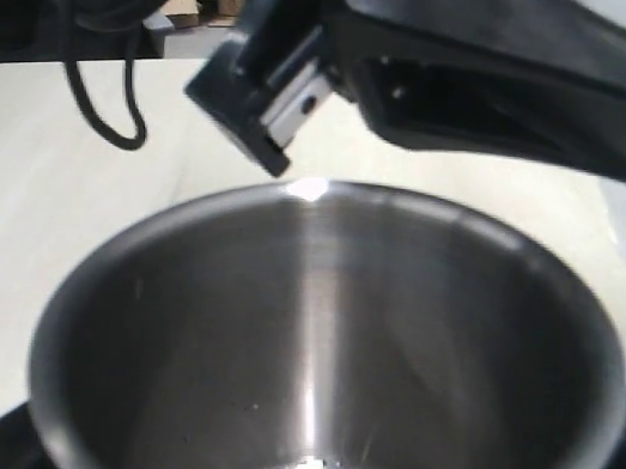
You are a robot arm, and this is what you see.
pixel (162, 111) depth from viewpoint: 44.0 cm.
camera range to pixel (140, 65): 52.9 cm.
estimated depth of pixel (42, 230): 31.2 cm.
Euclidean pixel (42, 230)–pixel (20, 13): 74.0 cm.
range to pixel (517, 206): 32.4 cm.
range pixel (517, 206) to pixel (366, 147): 10.6 cm.
